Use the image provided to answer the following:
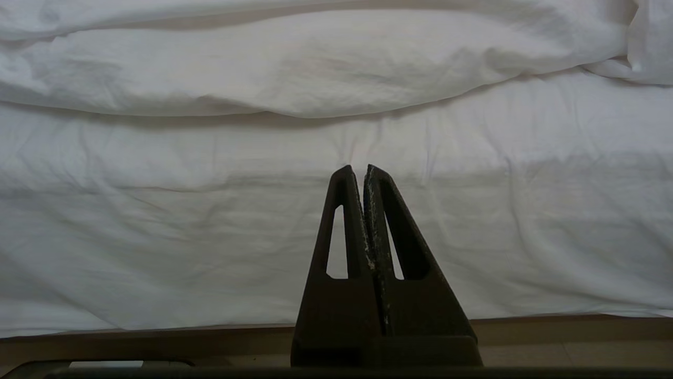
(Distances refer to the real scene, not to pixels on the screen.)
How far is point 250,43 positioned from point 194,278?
0.266 metres

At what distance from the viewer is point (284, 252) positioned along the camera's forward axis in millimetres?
360

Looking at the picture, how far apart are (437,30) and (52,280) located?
480 mm

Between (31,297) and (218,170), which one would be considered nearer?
(218,170)

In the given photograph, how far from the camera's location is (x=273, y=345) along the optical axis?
26.32 inches

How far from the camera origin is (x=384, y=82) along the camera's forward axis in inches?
11.59

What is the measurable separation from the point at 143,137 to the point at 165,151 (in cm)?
2.6

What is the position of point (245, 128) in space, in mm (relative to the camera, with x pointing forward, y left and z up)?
(311, 84, 57)

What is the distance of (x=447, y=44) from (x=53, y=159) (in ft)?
1.234

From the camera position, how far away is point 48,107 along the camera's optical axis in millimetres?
323

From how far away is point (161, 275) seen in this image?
0.385m

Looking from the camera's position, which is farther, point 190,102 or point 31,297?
point 31,297

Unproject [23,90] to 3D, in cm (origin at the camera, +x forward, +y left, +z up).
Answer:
(29.9, 27.8, 8.9)

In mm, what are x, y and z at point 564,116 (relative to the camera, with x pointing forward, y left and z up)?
(319, -217, 71)

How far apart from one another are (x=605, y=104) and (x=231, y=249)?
40.2cm

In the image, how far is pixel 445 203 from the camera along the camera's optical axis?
324 mm

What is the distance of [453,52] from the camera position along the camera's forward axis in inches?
11.85

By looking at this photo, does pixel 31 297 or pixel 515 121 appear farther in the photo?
pixel 31 297

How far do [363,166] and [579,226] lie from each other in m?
0.230

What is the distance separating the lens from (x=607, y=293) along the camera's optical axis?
0.390 meters

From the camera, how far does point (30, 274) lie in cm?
37.2
